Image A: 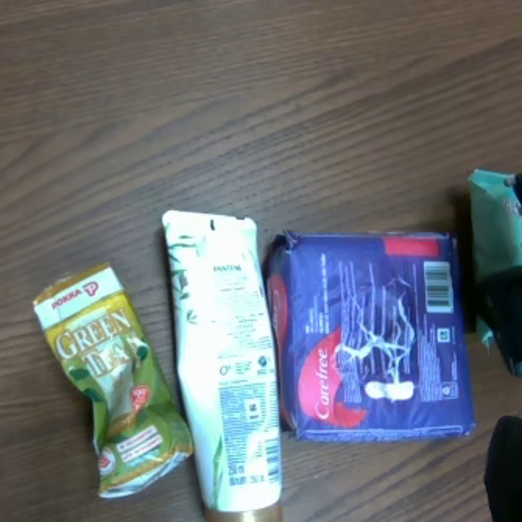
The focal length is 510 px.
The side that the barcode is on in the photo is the right.
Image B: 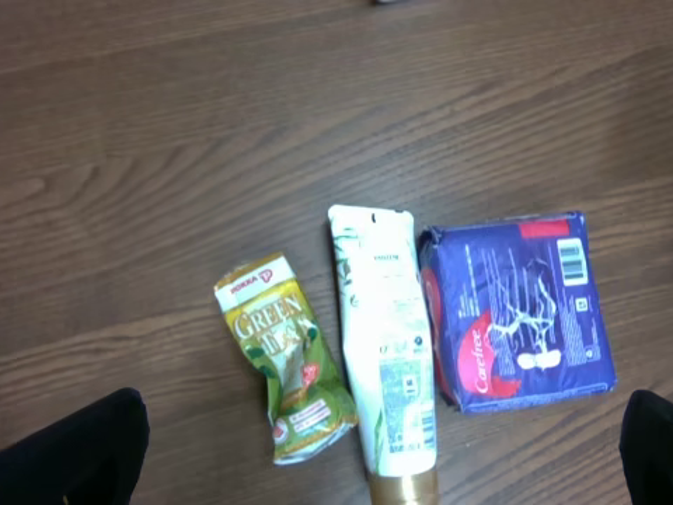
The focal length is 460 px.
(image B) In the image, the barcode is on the right.
